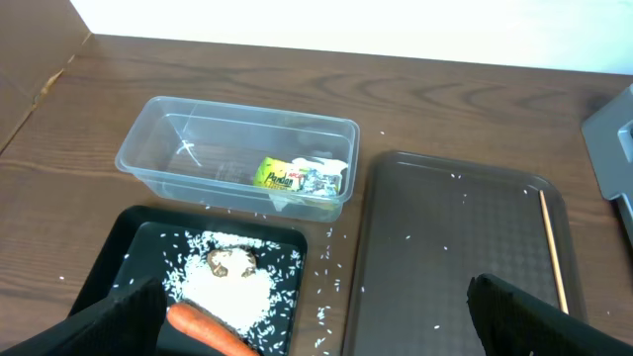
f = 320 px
Operator: Compute the distance along the gripper's forward axis from the finger tips to the carrot. (Unit: millimeters)
Robot: 204 mm
Operator: In order to align with the carrot, should the arm translate left or right?
Robot: left
